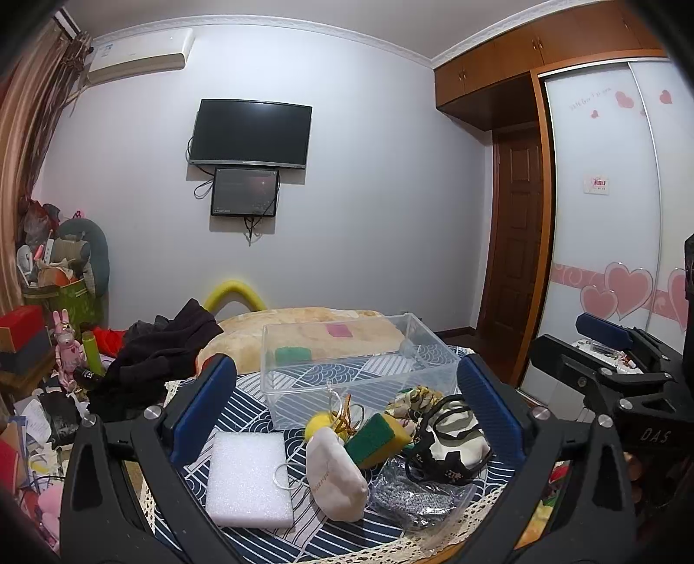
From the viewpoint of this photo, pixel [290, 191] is 63 in away.
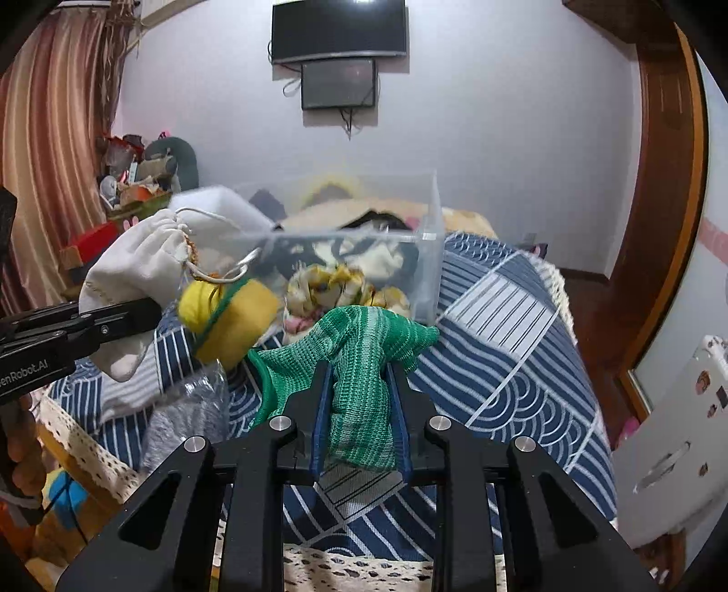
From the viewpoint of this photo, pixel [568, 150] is 46 in away.
